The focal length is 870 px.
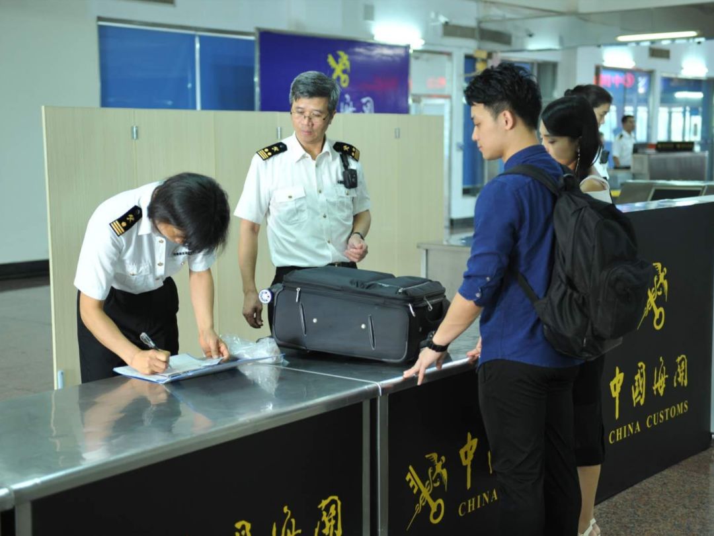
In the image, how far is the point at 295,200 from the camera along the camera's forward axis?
2.89 metres

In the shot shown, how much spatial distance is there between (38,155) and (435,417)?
660cm

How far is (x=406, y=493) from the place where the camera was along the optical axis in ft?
6.93

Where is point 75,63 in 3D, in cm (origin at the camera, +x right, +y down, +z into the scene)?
(-251, -183, 775)

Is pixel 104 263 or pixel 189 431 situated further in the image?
pixel 104 263

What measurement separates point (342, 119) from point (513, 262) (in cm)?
406

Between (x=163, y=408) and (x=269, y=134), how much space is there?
11.8 ft

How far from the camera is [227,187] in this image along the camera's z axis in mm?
5047

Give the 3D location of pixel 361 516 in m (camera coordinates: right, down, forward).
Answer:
(0.01, 0.57, 2.00)

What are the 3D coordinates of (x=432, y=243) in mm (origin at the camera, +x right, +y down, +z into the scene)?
(294, -96, 3379)

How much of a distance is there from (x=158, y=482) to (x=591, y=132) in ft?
5.01

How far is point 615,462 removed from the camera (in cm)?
296

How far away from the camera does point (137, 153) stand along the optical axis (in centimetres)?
460

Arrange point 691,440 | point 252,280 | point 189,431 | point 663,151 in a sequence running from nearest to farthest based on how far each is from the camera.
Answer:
point 189,431 < point 252,280 < point 691,440 < point 663,151

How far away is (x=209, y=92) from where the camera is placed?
8.77 meters

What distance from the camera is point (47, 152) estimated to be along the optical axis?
4.19 m

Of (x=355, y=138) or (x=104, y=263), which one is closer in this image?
(x=104, y=263)

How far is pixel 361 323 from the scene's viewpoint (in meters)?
2.14

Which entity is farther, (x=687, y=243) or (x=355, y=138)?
(x=355, y=138)

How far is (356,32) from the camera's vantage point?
33.5 ft

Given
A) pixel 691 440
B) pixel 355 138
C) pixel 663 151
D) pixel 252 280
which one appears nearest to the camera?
pixel 252 280

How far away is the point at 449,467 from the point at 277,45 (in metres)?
7.17

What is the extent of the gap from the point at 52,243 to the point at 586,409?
2.83 metres
